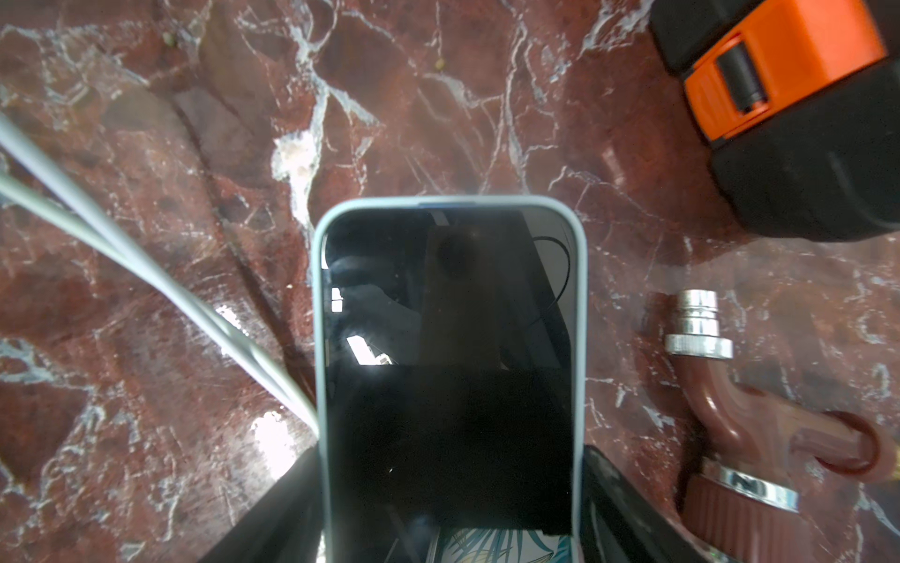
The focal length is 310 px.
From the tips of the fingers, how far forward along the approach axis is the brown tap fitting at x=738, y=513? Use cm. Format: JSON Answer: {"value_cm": 0.7}
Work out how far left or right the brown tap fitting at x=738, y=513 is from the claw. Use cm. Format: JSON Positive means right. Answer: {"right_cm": 11.1}
